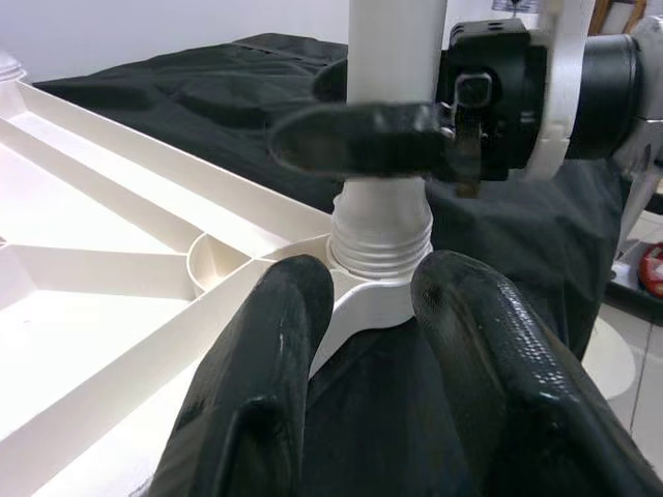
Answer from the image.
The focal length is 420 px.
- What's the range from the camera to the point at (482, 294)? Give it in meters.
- 0.070 meters
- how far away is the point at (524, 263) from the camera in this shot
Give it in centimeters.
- 28.7 centimeters
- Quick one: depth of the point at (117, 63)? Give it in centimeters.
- 57.2 centimeters
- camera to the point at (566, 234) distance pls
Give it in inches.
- 12.1 inches
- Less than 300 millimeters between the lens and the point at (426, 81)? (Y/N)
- Y
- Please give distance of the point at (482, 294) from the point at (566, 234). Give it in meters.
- 0.280 meters
